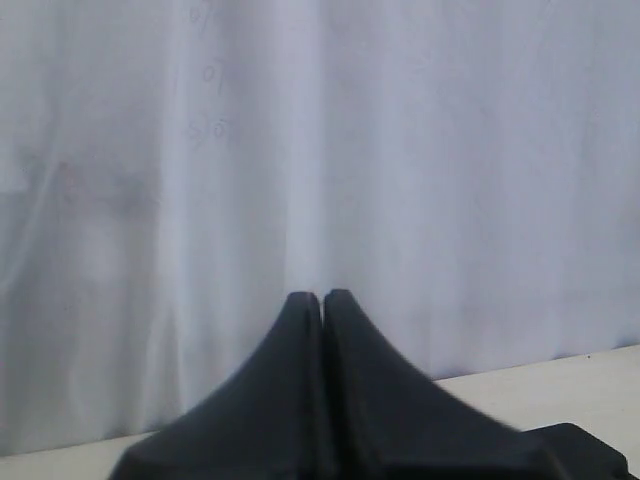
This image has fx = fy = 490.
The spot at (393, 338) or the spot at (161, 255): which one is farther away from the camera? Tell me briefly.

The farther one is the spot at (393, 338).

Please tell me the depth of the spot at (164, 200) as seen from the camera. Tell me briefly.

It's roughly 60.4 cm from the lens.

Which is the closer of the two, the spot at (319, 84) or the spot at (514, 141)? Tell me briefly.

Closer: the spot at (319, 84)

